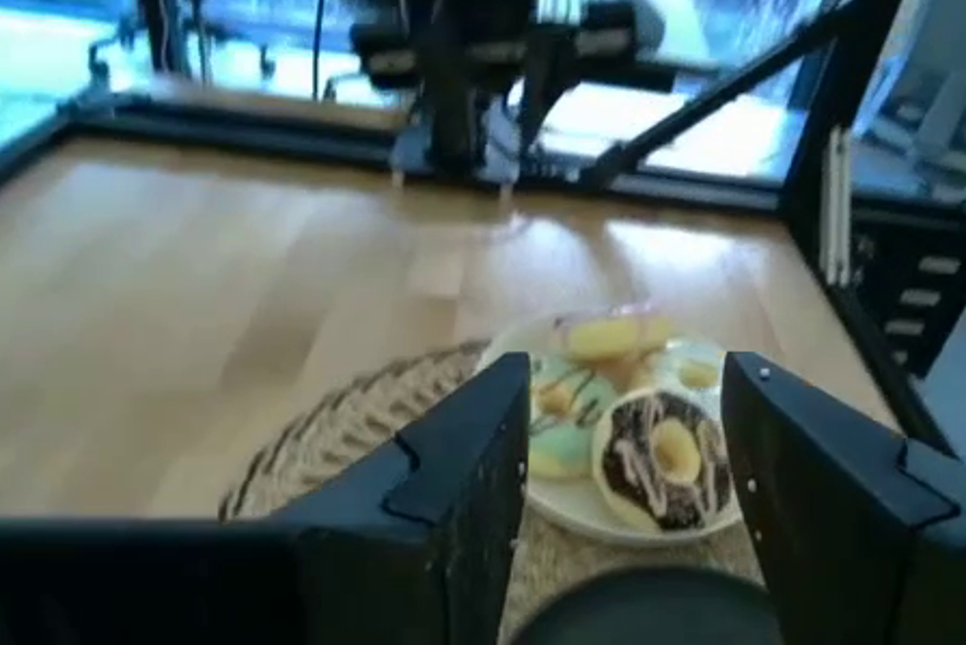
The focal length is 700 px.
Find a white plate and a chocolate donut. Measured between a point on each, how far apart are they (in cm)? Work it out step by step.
White plate: pixel (570, 503), depth ≈ 37.9 cm
Chocolate donut: pixel (660, 462), depth ≈ 37.6 cm
Difference in the image plane ≈ 5.4 cm
Depth difference = 37.9 - 37.6 = 0.3 cm
Distance = √(difference in the image plane² + depth difference²) = √(5.4² + 0.3²) = 5.4 cm
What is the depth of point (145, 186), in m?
0.609
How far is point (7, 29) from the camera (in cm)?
286.8
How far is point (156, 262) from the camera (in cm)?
52.5
